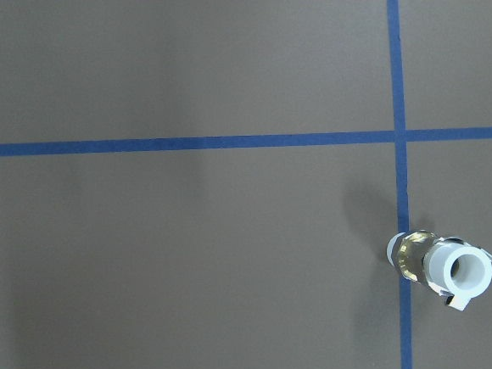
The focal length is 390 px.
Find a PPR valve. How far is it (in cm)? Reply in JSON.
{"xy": [451, 266], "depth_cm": 27.5}
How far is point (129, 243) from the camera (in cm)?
33.0
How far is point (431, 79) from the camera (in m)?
0.34
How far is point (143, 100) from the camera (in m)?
0.33
